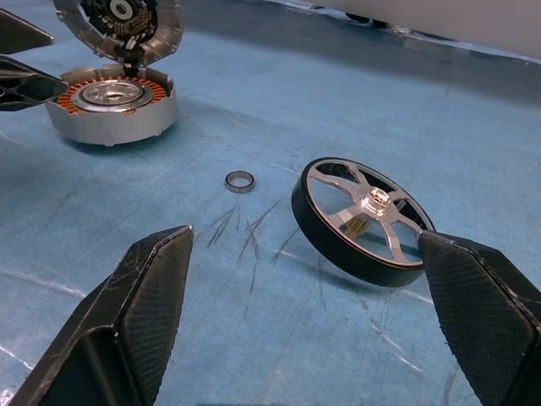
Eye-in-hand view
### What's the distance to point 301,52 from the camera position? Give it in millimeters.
about 460 mm

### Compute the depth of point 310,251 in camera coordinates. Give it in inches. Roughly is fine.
about 7 in

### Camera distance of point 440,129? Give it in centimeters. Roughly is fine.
about 33 cm

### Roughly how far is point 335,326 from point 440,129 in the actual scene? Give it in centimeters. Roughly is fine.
about 26 cm

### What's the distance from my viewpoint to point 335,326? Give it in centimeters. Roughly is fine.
about 16 cm

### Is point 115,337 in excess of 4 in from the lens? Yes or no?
no

